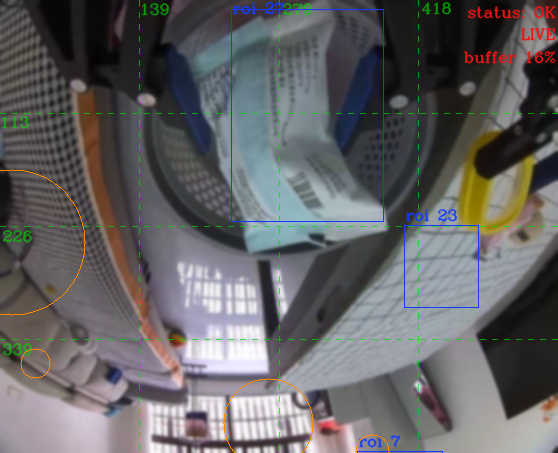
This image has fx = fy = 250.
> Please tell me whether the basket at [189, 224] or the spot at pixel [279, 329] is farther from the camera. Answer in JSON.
{"estimate": "spot at pixel [279, 329]"}
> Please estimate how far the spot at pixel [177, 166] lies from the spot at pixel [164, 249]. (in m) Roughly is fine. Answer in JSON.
{"estimate_m": 1.17}
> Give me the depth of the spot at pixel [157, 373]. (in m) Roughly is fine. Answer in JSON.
{"estimate_m": 1.50}
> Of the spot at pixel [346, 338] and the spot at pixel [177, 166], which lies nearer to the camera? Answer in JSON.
{"estimate": "spot at pixel [177, 166]"}
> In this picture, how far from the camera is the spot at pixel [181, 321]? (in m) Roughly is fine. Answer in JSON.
{"estimate_m": 1.83}
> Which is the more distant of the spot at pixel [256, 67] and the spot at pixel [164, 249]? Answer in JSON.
{"estimate": "spot at pixel [164, 249]"}
